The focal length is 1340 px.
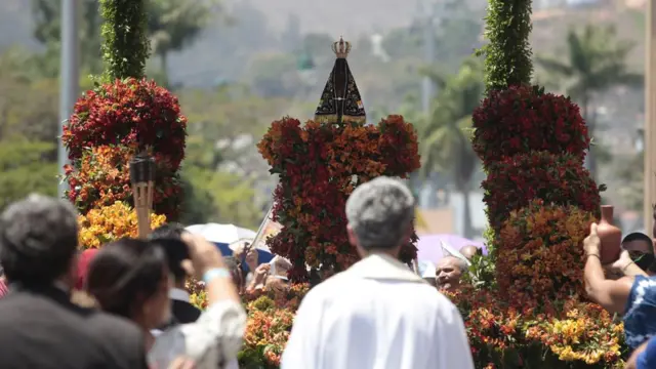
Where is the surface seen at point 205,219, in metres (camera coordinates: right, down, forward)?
(-5.99, 1.73, 65.56)

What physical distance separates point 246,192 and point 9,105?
16.4 metres

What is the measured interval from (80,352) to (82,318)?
0.35ft

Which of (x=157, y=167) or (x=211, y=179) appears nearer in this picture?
(x=157, y=167)

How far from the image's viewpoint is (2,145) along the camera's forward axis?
2199 inches

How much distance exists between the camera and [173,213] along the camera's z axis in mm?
10711

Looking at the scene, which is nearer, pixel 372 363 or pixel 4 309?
pixel 4 309

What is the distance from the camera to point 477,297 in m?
9.22

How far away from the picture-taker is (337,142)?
33.5 ft

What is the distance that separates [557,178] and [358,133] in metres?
1.57

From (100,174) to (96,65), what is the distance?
190 feet

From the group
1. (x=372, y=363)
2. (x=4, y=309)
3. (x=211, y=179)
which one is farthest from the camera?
(x=211, y=179)

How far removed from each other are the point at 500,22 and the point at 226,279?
22.4 feet

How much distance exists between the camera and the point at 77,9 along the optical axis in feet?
39.7

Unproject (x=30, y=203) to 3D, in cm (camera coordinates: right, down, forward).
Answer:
(-93, 6, 418)

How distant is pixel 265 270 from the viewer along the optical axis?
37.4ft

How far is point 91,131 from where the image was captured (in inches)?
421

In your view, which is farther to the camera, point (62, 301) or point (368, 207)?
point (368, 207)

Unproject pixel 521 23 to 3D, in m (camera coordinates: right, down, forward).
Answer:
(1.57, -1.32, 10.93)

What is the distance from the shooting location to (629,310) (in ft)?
18.7

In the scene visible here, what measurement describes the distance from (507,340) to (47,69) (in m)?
67.7

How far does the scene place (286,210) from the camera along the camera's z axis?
10.2 m

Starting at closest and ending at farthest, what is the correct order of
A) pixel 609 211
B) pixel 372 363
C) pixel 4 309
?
pixel 4 309 < pixel 372 363 < pixel 609 211
